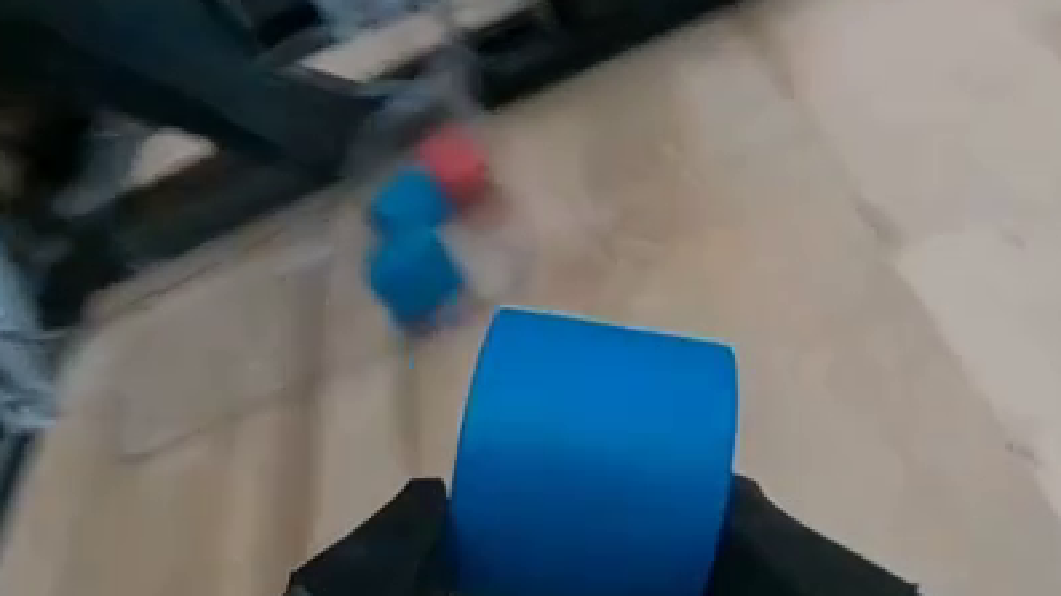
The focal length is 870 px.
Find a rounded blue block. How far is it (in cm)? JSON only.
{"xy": [597, 442], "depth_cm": 9.5}
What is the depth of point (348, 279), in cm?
44.3
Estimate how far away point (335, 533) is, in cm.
33.4
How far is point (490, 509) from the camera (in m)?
0.095
